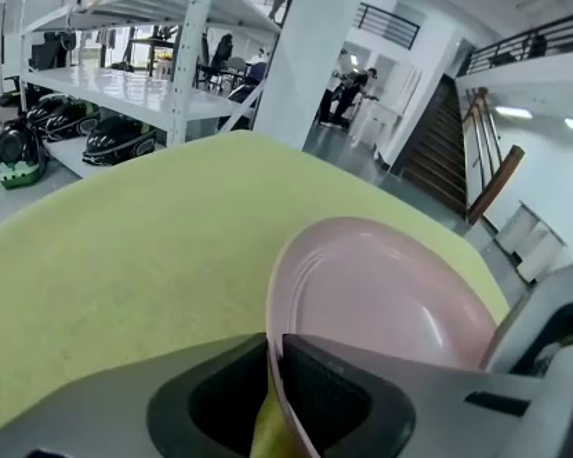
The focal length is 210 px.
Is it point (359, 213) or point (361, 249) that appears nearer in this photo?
point (361, 249)

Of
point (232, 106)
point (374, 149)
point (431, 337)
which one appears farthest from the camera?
point (374, 149)

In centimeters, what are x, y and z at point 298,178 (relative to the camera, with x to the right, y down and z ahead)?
(2.1, -8.2, 33.4)

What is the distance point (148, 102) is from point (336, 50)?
79.3 centimetres

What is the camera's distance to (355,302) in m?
0.157

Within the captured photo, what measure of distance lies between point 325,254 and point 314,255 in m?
0.013

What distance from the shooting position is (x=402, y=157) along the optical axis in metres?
2.496

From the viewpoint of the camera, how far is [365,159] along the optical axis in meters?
2.672

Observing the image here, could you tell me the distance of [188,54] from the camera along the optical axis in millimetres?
422

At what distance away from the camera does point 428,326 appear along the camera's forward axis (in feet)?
0.535

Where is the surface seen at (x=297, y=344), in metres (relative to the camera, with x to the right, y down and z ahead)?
(0.006, 0.052, 0.087)

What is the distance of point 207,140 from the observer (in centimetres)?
33.3

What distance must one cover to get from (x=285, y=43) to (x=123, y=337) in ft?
3.402

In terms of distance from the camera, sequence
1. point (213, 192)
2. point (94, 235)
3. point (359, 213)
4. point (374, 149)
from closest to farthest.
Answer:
point (94, 235)
point (213, 192)
point (359, 213)
point (374, 149)

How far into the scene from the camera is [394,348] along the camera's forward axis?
5.73 inches

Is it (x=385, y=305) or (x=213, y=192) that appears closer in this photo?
(x=385, y=305)

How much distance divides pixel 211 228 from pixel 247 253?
0.043m

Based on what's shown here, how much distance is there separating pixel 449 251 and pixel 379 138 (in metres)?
3.340

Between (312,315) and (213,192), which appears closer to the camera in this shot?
(312,315)

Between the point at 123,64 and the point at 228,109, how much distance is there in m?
1.547

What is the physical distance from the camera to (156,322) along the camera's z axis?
0.108m

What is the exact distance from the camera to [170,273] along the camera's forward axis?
0.137m

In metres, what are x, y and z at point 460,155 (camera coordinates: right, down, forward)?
(2.853, -1.217, 2.787)
